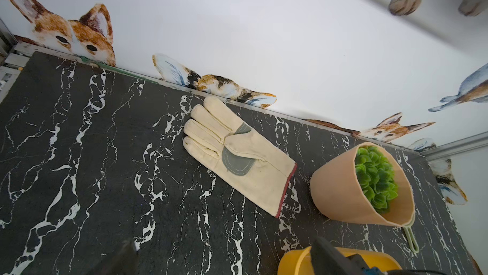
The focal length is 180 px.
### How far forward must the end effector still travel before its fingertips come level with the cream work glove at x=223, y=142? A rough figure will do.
Roughly 26 centimeters ahead of the tips.

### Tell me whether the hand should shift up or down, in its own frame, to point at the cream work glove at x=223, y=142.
Go down.

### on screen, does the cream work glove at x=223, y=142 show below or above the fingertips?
The cream work glove at x=223, y=142 appears above the fingertips in the 2D image.

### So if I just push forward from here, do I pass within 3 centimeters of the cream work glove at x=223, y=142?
no

